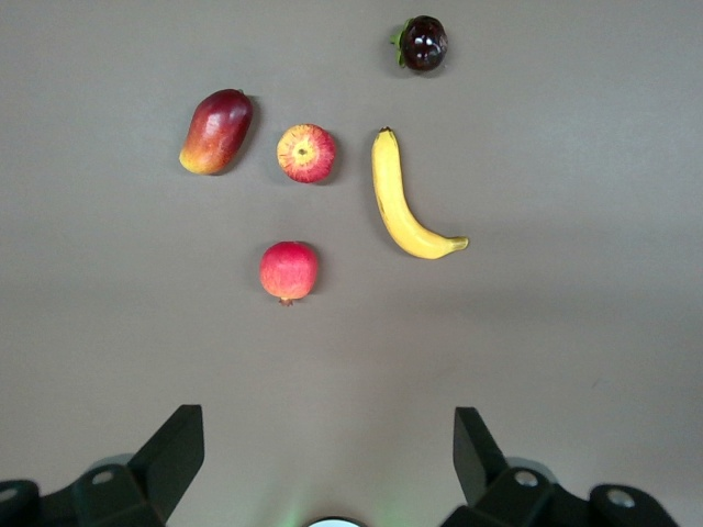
If the image is given a quarter turn counterclockwise, would the small dark round fruit at 423,41 end up below or above the apple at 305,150? above
Sorting the small dark round fruit at 423,41 and the apple by pixel row counted from the top, smallest first, which ends up first in the list: the small dark round fruit at 423,41 or the apple? the small dark round fruit
Would shifting the apple a little to the right in the picture bring it closer to the small dark round fruit at 423,41 there? yes
If the arm reached for the image centre instead of the elongated red-orange fruit at 221,121, which way would it be off from the elongated red-orange fruit at 221,121, left or right? right
